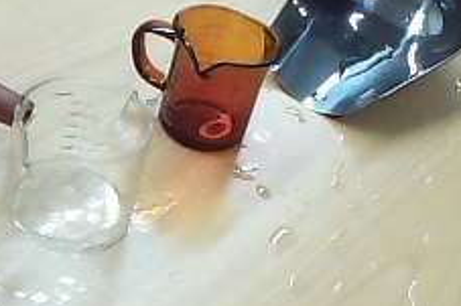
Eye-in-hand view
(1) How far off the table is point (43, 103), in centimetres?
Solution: 4.1 cm.
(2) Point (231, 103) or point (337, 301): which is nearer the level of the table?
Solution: Point (337, 301).
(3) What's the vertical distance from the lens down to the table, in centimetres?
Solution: 31.6 cm.
